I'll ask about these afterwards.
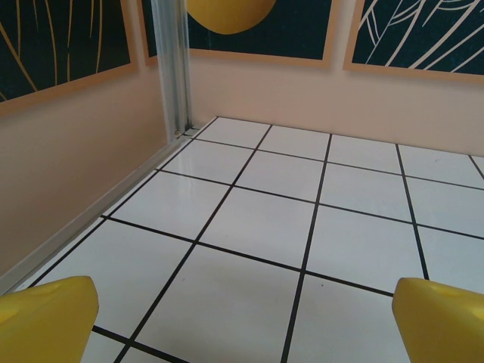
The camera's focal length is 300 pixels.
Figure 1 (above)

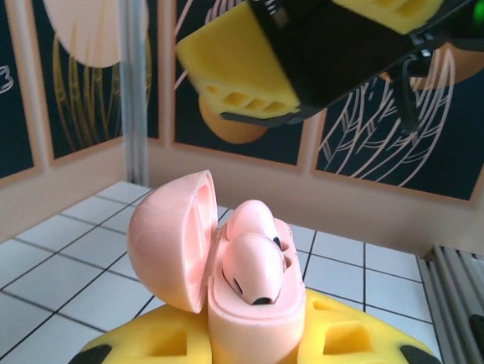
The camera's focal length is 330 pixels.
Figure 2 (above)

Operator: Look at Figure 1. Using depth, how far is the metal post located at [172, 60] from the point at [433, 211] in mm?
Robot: Close to 429 mm.
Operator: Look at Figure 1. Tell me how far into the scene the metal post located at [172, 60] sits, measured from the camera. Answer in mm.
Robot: Close to 487 mm.
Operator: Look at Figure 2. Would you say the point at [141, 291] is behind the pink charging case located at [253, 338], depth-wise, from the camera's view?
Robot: Yes
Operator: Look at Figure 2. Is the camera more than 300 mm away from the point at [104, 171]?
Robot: Yes
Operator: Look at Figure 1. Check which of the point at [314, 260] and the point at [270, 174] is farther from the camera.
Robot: The point at [270, 174] is the farther one.
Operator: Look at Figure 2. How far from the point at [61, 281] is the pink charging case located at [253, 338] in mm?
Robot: I'd say 527 mm.
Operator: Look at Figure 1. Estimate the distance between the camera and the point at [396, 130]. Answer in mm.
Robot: The point at [396, 130] sits about 456 mm away.
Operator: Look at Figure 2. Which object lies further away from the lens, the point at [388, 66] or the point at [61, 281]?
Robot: The point at [61, 281] is farther.
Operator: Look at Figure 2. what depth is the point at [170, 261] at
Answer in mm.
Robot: Approximately 62 mm.
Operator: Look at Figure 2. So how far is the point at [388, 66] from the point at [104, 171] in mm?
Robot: That's roughly 744 mm.
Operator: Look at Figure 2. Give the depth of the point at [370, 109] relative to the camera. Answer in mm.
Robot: Maybe 656 mm.
